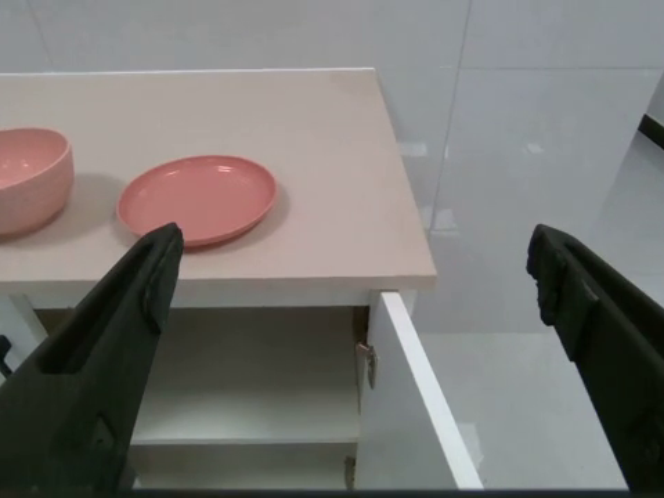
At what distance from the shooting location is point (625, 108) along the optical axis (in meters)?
0.935

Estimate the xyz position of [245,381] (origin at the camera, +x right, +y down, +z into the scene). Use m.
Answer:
(-0.142, 0.217, 0.734)

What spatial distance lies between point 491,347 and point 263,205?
37.99 inches

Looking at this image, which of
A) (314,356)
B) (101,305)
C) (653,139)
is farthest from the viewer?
(653,139)

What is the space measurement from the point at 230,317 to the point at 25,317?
0.395 m

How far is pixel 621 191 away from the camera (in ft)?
5.823

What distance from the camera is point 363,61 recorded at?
870mm

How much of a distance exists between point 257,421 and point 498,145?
2.458ft

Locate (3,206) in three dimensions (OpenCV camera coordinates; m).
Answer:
(-0.304, -0.039, 0.410)

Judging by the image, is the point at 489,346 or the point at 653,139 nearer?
the point at 489,346

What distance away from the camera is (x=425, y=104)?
928mm

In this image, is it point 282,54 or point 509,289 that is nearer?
point 282,54

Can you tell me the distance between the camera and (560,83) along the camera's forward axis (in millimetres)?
903

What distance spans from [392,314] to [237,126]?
404 mm

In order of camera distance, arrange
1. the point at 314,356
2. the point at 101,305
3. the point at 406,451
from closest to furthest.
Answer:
the point at 101,305 → the point at 406,451 → the point at 314,356

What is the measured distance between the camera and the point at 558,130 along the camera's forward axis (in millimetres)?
969

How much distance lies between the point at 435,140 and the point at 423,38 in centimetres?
21.7

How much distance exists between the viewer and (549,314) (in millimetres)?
113

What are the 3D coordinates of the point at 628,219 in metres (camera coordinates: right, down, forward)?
(1.083, -0.108, 1.654)

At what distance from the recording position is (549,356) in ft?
3.983

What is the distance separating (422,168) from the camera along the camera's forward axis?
102.4cm

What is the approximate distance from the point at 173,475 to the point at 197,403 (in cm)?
30.2

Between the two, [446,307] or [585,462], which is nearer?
[585,462]
